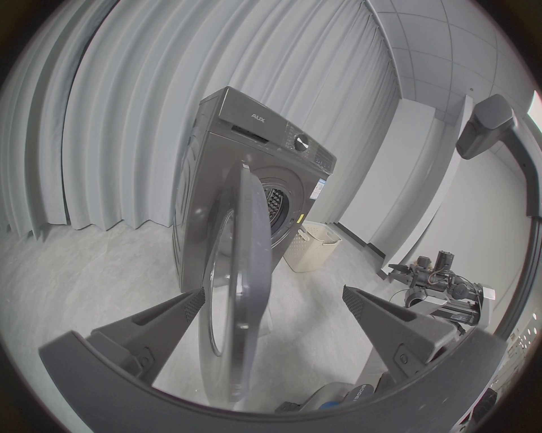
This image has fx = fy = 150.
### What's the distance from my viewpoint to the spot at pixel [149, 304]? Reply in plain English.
47.8 centimetres or so.

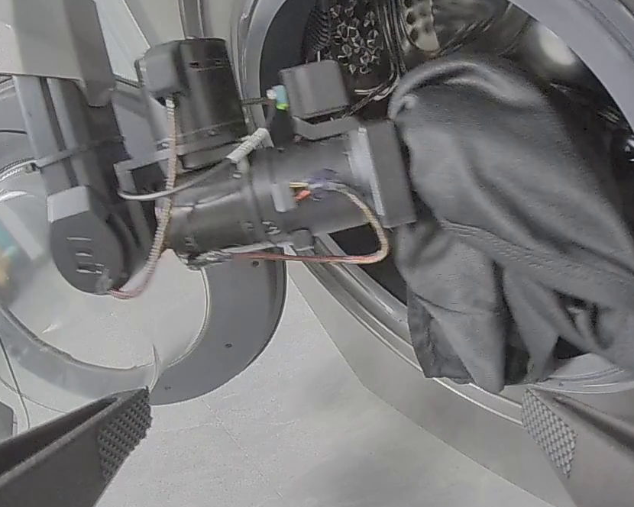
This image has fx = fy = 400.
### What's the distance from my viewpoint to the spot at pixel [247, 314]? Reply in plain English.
44.5 centimetres or so.

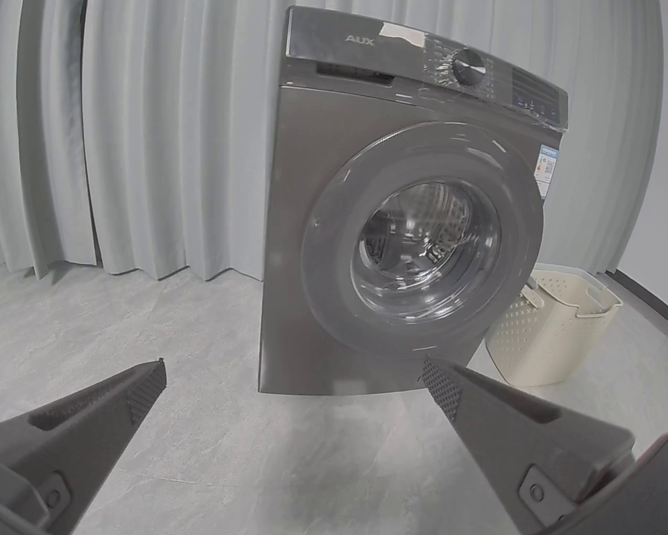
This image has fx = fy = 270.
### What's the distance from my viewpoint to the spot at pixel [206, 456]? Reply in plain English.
51.7 centimetres or so.

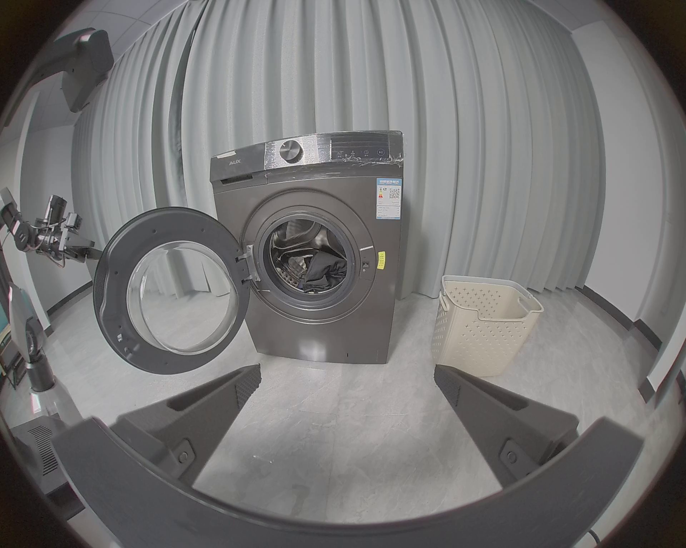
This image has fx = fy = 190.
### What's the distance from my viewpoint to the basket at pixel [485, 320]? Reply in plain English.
51.0 centimetres or so.

